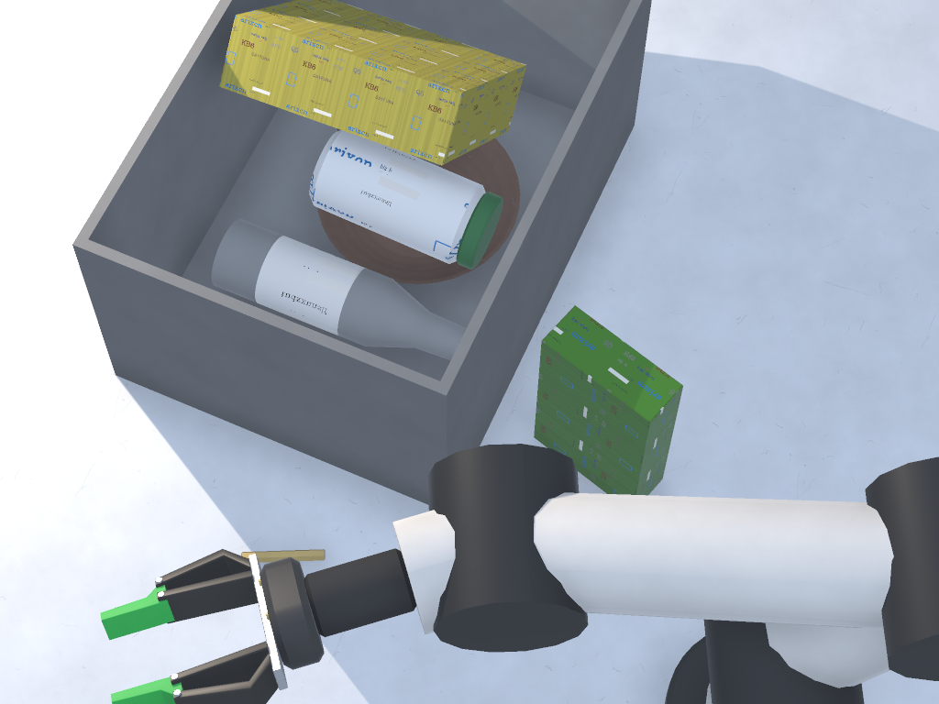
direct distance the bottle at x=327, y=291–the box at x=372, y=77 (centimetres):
20
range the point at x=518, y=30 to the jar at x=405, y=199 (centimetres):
21
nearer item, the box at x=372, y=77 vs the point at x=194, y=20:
box at x=372, y=77
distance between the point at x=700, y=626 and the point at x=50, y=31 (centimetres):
79
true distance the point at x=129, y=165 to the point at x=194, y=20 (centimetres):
36
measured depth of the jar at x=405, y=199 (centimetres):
169
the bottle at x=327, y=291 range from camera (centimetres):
172
